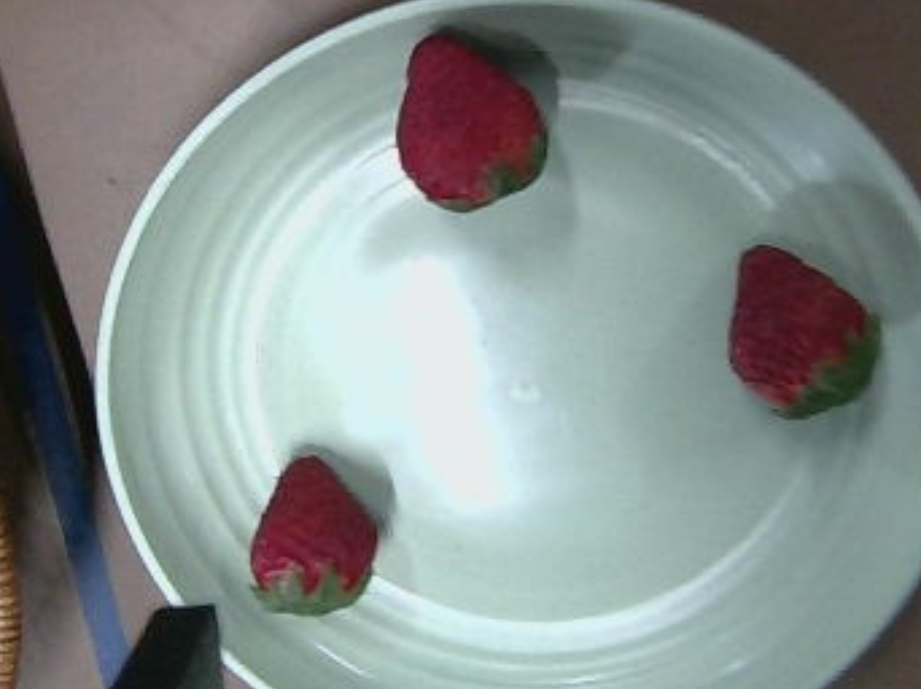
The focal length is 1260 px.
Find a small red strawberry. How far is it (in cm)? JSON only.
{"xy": [313, 545], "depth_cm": 29.4}
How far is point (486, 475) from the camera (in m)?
0.31
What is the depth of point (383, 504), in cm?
31.5
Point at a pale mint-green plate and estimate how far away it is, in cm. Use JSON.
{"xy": [631, 563], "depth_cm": 31.5}
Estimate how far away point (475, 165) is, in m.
0.25
